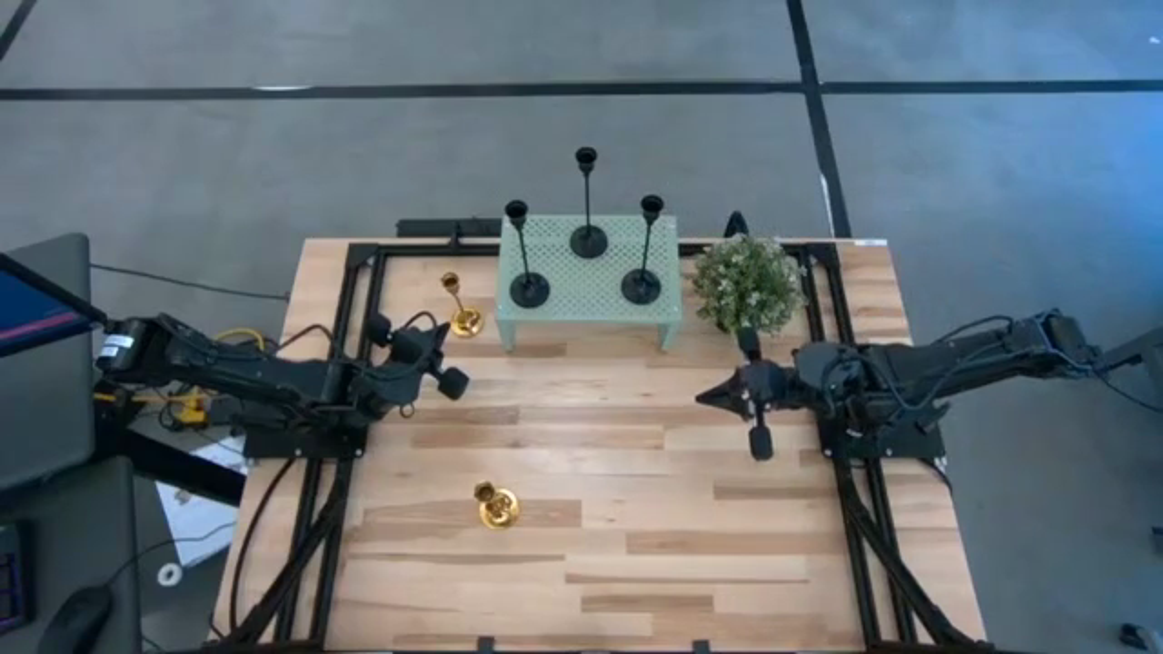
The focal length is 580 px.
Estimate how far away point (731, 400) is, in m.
0.84
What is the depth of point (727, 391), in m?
0.86
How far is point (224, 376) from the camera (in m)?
0.80
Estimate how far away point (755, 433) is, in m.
0.80
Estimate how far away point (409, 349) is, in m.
0.85
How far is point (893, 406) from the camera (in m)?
0.88
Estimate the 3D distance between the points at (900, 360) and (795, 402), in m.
0.15
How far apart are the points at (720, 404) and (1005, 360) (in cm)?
37.1
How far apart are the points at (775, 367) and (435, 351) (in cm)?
51.6
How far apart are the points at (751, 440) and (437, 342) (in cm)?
50.8
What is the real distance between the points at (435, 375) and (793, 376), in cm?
54.2
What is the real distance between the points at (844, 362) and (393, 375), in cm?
59.8
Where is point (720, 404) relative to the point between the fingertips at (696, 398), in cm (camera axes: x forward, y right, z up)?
-2.7, 3.0, -0.5
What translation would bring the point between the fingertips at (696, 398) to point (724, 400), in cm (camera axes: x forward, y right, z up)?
-3.0, 3.4, 0.1
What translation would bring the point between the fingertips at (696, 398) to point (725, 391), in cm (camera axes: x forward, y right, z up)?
-1.8, 4.0, 1.3
